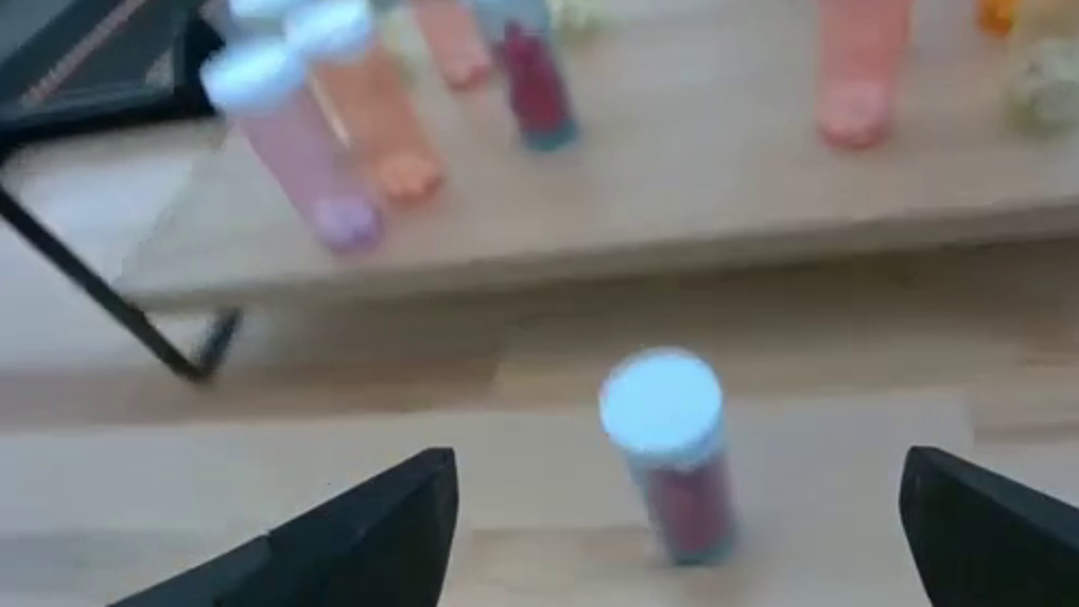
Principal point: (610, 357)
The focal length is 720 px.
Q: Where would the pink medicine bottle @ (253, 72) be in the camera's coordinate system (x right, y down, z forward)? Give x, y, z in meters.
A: -0.099, -0.079, 0.201
